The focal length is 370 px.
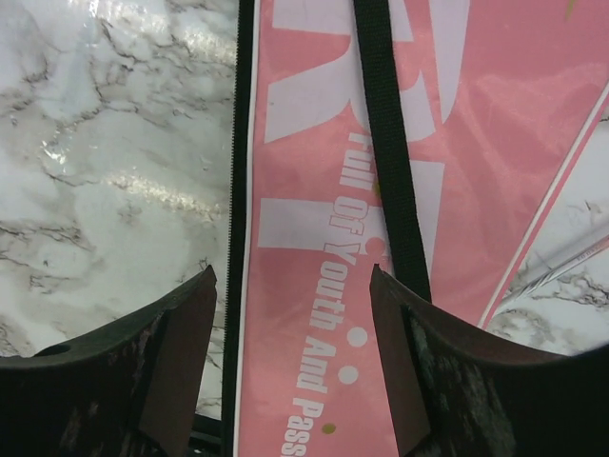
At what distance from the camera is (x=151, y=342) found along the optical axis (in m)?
0.088

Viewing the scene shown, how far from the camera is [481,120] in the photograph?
0.654 ft

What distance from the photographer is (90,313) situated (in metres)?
0.266

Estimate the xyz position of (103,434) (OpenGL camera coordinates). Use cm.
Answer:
(-3.8, -3.8, -6.9)

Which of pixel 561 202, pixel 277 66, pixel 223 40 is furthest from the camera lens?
pixel 561 202

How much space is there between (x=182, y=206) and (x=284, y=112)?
3.76 inches

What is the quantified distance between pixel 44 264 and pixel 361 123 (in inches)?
9.11

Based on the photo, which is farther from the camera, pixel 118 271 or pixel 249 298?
pixel 118 271

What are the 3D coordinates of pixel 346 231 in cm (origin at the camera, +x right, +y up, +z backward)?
(2.2, -0.1, -21.0)

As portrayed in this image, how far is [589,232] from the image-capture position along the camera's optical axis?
0.256 meters

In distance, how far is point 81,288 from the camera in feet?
0.853

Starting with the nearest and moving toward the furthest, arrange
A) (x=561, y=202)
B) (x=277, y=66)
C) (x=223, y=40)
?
1. (x=277, y=66)
2. (x=223, y=40)
3. (x=561, y=202)

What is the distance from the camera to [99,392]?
0.066m

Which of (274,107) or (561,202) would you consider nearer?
(274,107)

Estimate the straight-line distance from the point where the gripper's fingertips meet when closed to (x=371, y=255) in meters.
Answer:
0.075

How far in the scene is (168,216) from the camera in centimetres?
24.7

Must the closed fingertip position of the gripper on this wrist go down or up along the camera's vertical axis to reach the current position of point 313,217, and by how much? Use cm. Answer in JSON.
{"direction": "up", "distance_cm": 2.7}

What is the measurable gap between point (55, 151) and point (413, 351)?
0.809ft

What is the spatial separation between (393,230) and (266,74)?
107 millimetres

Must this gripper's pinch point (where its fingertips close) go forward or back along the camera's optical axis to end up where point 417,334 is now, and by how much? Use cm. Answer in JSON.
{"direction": "back", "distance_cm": 6.1}

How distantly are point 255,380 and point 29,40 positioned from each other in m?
0.239

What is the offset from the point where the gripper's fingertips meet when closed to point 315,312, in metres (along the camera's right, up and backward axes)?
(0.011, -0.027, -0.065)

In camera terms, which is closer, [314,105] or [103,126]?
[314,105]

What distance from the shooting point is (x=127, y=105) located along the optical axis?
0.226 metres

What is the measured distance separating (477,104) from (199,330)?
0.583 ft

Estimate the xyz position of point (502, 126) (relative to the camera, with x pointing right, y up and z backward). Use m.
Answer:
(0.105, 0.056, -0.199)

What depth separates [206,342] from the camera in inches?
5.23
